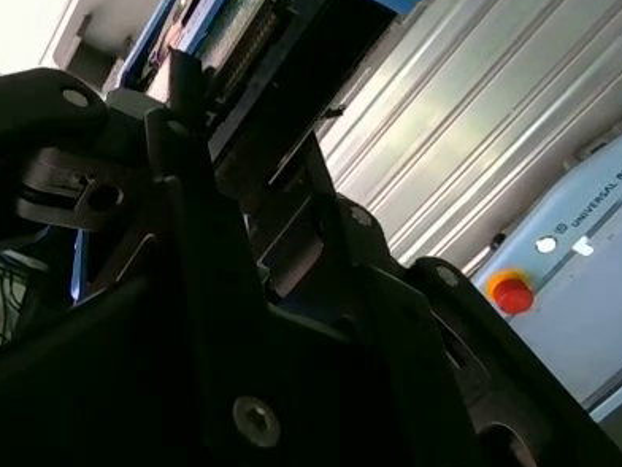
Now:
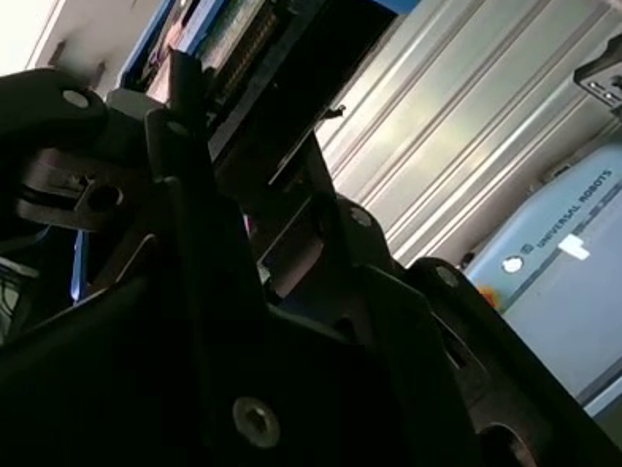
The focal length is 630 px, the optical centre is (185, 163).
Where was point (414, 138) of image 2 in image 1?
[447, 115]
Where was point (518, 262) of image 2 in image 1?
[551, 242]
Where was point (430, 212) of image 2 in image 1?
[461, 191]
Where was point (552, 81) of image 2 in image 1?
[590, 55]
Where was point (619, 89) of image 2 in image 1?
out of view
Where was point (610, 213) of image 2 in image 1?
out of view
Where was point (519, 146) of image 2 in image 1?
[554, 123]
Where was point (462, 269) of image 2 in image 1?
[493, 250]
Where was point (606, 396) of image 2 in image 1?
out of view
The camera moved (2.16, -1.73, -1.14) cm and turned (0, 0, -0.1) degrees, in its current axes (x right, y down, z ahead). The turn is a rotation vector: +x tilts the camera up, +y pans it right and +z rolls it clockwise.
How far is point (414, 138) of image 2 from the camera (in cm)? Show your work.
In image 1: (447, 115)
Lens distortion: small
With the camera's turn undone = (447, 115) rotated by (0, 0, 0.1) degrees = (447, 115)
Shift in x = 447 - 414 = 33 px
Pixels from centre = 447 - 185 = 262 px
Depth = (focal length * move right - pixels from centre * move ahead) / shift = (630 * 2.16 - 262 * (-1.14)) / 33 = (1360.8 - (-298.68)) / 33 = 1659.48 / 33 = 50.3 cm
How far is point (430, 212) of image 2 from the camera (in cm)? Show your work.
In image 1: (461, 191)
Lens distortion: small
With the camera's turn undone = (461, 191) rotated by (0, 0, 0.1) degrees = (461, 191)
Shift in x = 461 - 430 = 31 px
Pixels from centre = 461 - 185 = 276 px
Depth = (focal length * move right - pixels from centre * move ahead) / shift = (630 * 2.16 - 276 * (-1.14)) / 31 = (1360.8 - (-314.64)) / 31 = 1675.44 / 31 = 54.0 cm
